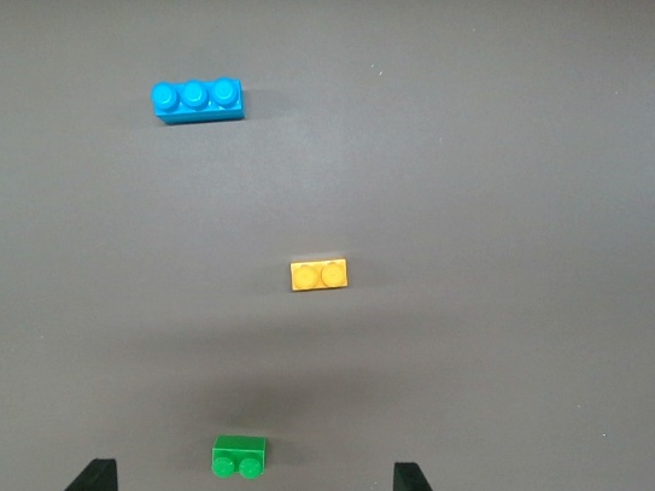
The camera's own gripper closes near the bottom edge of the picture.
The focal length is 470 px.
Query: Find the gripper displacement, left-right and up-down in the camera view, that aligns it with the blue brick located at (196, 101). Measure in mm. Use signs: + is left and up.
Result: (86, 234)
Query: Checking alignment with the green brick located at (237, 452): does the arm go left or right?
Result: left
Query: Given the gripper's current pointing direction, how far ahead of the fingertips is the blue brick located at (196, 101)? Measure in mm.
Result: 344
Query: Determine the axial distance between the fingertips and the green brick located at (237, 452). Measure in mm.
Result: 383
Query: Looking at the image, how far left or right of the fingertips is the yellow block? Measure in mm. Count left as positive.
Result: -55
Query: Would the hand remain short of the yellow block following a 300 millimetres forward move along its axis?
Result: Yep
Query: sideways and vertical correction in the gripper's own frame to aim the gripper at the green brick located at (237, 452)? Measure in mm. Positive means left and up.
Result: (51, -162)
